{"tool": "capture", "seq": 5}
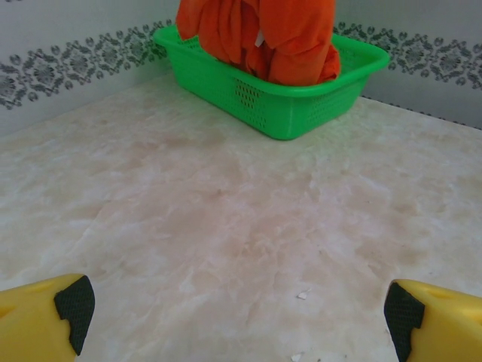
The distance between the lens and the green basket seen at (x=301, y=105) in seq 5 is 38.3 cm.
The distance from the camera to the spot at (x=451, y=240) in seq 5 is 30.2 cm.
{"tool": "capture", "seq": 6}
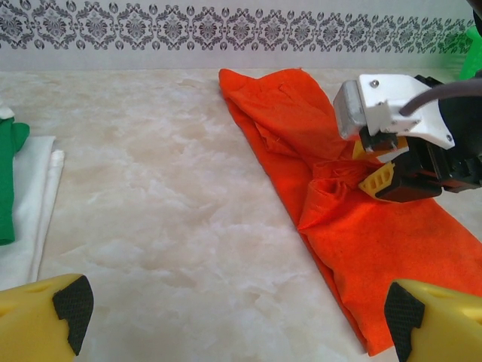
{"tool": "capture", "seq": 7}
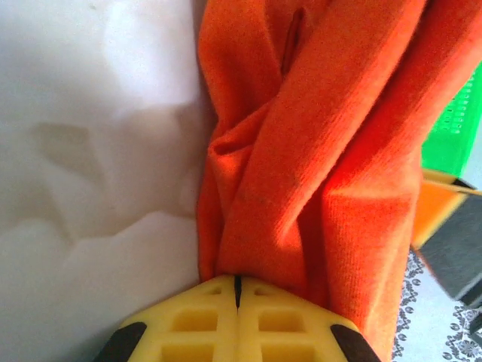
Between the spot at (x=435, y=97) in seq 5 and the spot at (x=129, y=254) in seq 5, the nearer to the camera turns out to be the spot at (x=129, y=254) in seq 5.
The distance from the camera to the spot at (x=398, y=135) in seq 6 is 21.5 cm.
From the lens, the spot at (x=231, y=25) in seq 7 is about 6.6 cm away.
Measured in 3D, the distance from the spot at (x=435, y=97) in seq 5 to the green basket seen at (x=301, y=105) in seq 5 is 34.5 cm.
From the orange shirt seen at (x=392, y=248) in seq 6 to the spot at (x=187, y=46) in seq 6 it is 45.3 cm.
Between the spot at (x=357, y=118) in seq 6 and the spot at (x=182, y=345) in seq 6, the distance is 21.2 cm.
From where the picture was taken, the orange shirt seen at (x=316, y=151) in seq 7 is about 5.9 cm away.
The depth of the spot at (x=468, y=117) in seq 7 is 34.5 cm.
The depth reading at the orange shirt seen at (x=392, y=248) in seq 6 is 27.9 cm.
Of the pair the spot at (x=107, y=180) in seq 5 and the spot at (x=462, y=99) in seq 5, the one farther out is the spot at (x=462, y=99) in seq 5.
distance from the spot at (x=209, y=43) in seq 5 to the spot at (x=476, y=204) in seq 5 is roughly 39.1 cm
